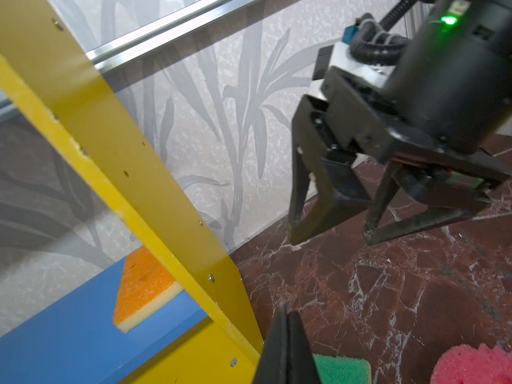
If x increases rightward in the image, is the image x of the green sponge @ (x=347, y=381) minus the image x of the pink sponge @ (x=495, y=379) negative or positive? negative
If the arms must not cross, with one working from the image's left and the other from its right, which object goes to the left arm, the green sponge @ (x=347, y=381) or the pink sponge @ (x=495, y=379)? the green sponge
